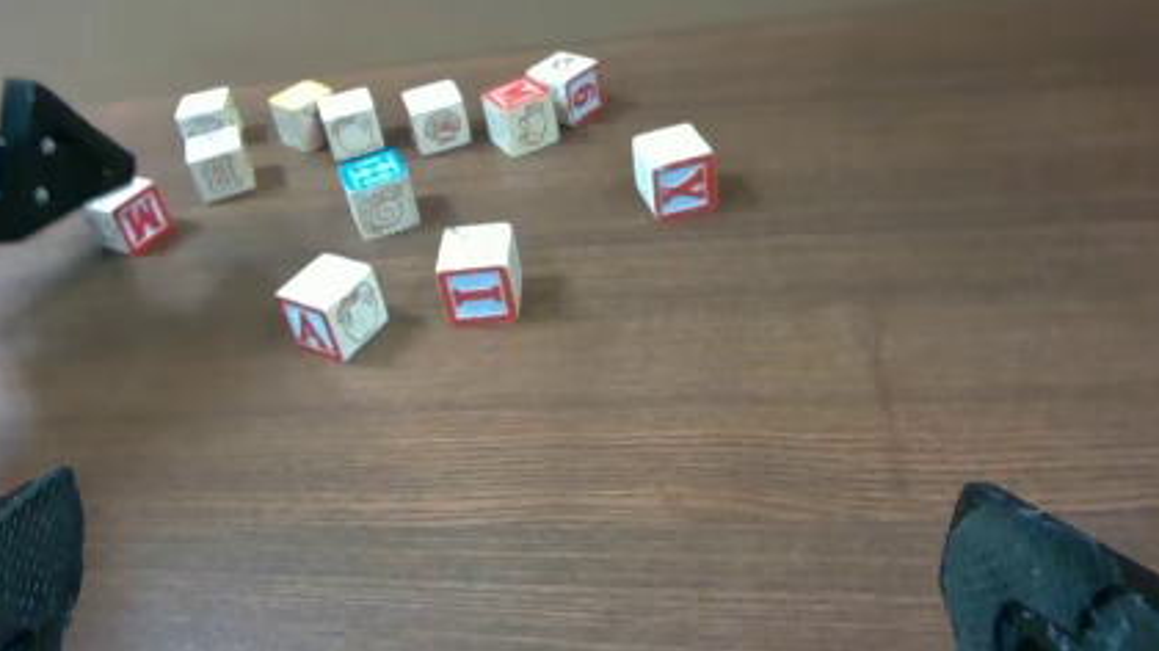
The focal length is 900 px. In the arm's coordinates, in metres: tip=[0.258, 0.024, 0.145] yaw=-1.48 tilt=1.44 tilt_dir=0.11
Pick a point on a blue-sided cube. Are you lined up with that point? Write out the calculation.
Blue-sided cube: pixel (376, 175)
Spot straight below the gripper: below the picture
Offset right in the picture ≈ -0.089 m
Offset up in the picture ≈ 0.310 m
Picture right, in the arm's axes = (cos(yaw), sin(yaw)) = (cos(-1.48), sin(-1.48)) = (0.091, -0.996)
Picture up, in the arm's axes = (-sin(yaw), cos(yaw)) = (0.996, 0.091)
Move = offset right * picture right + offset up * picture up = -0.089 * (0.091, -0.996) + 0.310 * (0.996, 0.091) = (0.301, 0.117) m
Target = tip + move = (0.258, 0.024) + (0.301, 0.117) = (0.559, 0.141) m
Distance to move = sqrt(0.301^2 + 0.117^2) = 0.323 m
Lined up (within 0.02 m)? 0.323 >= 0.02, so no
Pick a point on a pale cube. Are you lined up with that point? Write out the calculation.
Pale cube: pixel (431, 103)
Spot straight below the gripper: below the picture
Offset right in the picture ≈ -0.068 m
Offset up in the picture ≈ 0.387 m
Picture right, in the arm's axes = (cos(yaw), sin(yaw)) = (cos(-1.48), sin(-1.48)) = (0.091, -0.996)
Picture up, in the arm's axes = (-sin(yaw), cos(yaw)) = (0.996, 0.091)
Move = offset right * picture right + offset up * picture up = -0.068 * (0.091, -0.996) + 0.387 * (0.996, 0.091) = (0.379, 0.103) m
Target = tip + move = (0.258, 0.024) + (0.379, 0.103) = (0.637, 0.127) m
Distance to move = sqrt(0.379^2 + 0.103^2) = 0.393 m
Lined up (within 0.02 m)? 0.393 >= 0.02, so no
